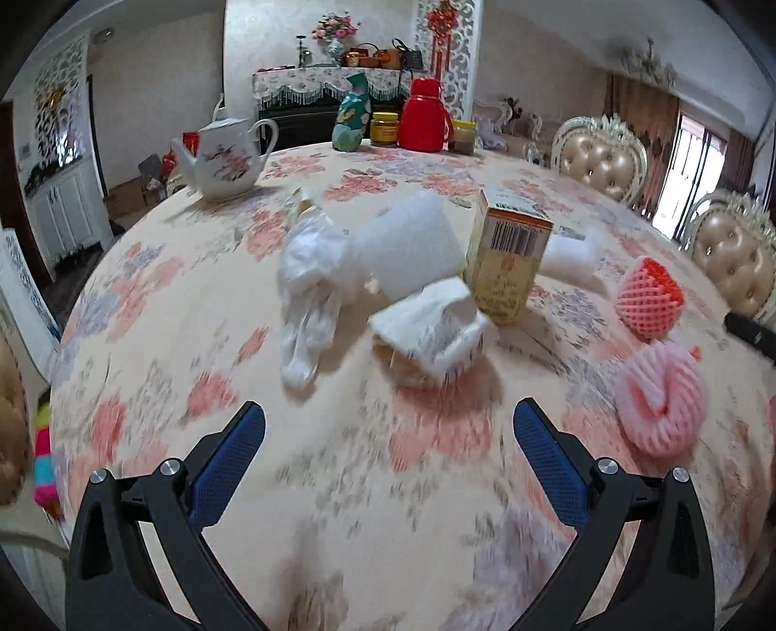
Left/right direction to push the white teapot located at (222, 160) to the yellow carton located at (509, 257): right.
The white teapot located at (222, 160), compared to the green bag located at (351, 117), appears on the left side in the image.
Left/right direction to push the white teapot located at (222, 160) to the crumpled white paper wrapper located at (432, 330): right.
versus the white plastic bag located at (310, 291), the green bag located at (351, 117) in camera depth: farther
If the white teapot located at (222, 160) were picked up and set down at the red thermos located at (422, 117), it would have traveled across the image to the right.
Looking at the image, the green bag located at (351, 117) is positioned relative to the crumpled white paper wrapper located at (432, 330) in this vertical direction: up.
